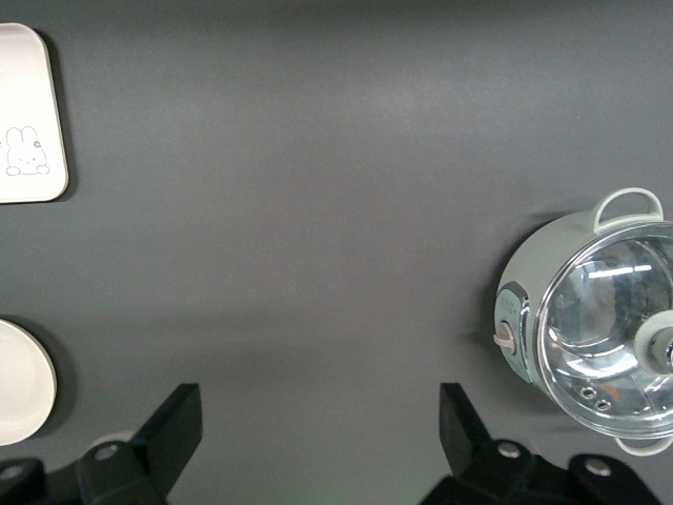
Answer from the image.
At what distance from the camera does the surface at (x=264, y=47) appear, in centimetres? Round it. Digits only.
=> 52
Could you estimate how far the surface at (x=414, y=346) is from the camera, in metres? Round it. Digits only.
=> 0.58
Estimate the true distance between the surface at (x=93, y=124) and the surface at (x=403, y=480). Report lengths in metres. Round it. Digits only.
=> 0.68
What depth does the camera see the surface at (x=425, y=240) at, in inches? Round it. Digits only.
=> 22
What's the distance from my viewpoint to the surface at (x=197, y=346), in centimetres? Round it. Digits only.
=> 59
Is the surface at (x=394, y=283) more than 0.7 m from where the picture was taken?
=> no
